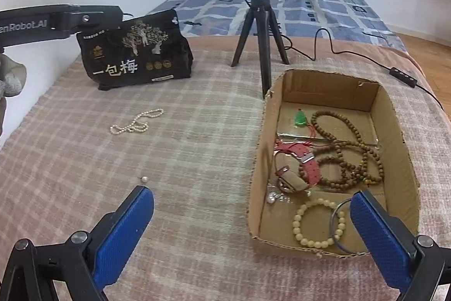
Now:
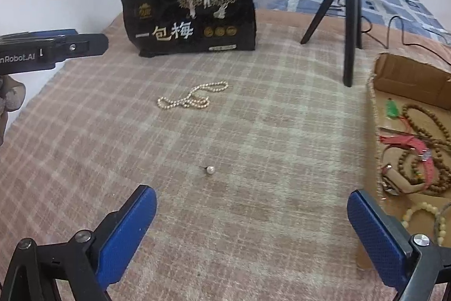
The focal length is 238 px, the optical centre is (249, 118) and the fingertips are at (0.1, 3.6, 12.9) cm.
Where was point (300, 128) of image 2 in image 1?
[215, 142]
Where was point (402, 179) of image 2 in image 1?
[297, 179]
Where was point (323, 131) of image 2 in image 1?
[234, 143]
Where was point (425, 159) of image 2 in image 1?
[305, 161]
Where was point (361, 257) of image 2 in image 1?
[258, 245]
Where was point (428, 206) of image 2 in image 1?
[325, 202]
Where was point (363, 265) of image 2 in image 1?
[261, 250]
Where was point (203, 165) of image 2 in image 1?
[140, 176]
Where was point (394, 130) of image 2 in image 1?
[298, 136]
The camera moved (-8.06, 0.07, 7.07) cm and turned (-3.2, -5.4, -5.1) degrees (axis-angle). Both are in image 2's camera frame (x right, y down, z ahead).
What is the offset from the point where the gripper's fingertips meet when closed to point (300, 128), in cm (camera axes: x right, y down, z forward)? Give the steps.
Same point in image 1: (215, 142)
Lens distortion: small
Without the rotation = (215, 142) rotated by (3.2, 5.4, 5.1) degrees = (236, 126)
Parallax in x = 236 - 300 = -64 px
Pixels from centre = 236 - 249 = -13 px
Depth = (focal length * move right - pixels from centre * move ahead) / parallax = (238 * (-8.06) - (-13) * 7.07) / (-64) = (-1918.28 - (-91.91)) / (-64) = -1826.37 / (-64) = 28.5 cm
Right of the camera = (x - centre x) * depth / focal length = (300 - 249) * 28.5 / 238 = 6.1 cm
Down from the camera = (y - centre y) * depth / focal length = (128 - 118) * 28.5 / 238 = 1.2 cm
From the fingertips = (right, down, depth) - fingertips = (6.1, 1.2, 28.5) - (0.1, 3.6, 12.9) = (6.0, -2.4, 15.6) cm
Between the fingers? no
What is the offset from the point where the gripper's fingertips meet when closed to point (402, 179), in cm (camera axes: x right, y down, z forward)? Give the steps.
Same point in image 1: (297, 179)
Lens distortion: too large to triangulate
Depth ≈ 20.0 cm
Right of the camera ≈ 15.5 cm
Down from the camera ≈ 6.1 cm
From the fingertips = (right, down, depth) - fingertips = (15.5, 6.1, 20.0) - (0.1, 3.6, 12.9) = (15.4, 2.5, 7.1) cm
Between the fingers? no
